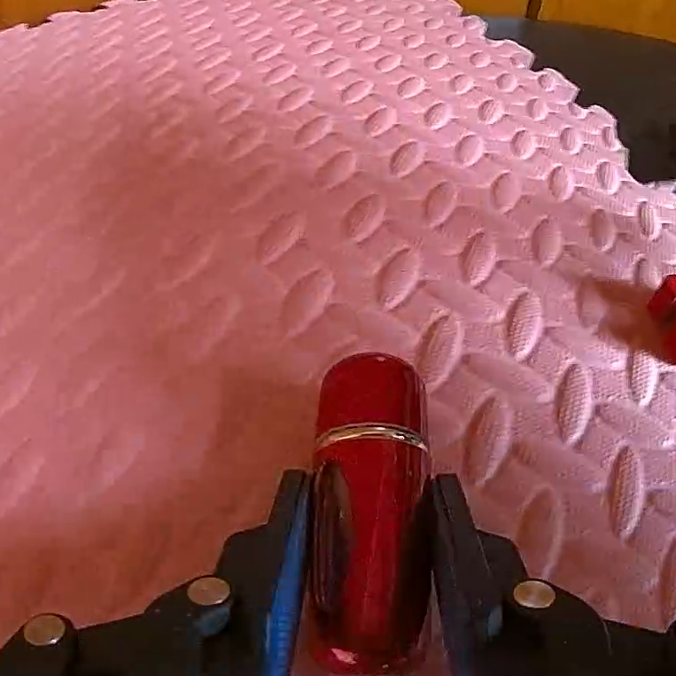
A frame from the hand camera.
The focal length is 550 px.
How much is the width of the red lipstick tube at (373, 456)?
[A] 37 mm [B] 23 mm

B

Depth of the red lipstick tube at (373, 456) from the viewer?
[A] 78 mm [B] 110 mm

B

